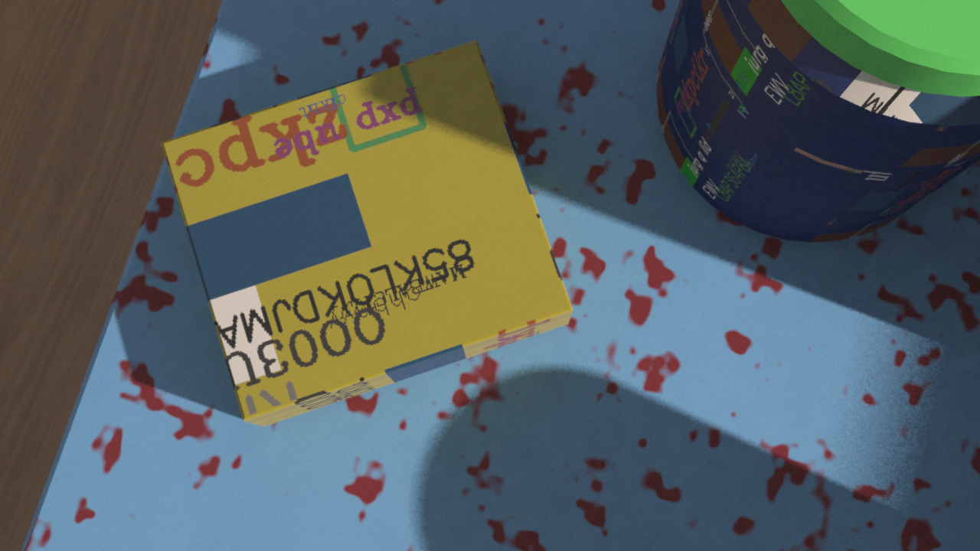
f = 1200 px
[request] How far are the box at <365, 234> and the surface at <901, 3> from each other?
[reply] about 150mm
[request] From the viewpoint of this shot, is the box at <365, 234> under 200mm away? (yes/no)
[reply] no
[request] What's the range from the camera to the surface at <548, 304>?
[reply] about 307mm
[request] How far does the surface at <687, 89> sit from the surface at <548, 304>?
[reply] about 64mm
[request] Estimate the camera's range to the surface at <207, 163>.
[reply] about 315mm
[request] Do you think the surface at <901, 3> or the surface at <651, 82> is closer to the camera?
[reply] the surface at <901, 3>
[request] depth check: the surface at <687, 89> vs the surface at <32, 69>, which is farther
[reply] the surface at <32, 69>
